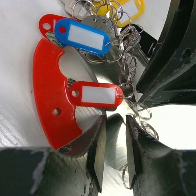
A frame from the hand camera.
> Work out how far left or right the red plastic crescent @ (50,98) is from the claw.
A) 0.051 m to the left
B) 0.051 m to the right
A) 0.051 m to the left
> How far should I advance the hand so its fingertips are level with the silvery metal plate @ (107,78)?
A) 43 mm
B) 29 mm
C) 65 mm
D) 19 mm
B) 29 mm
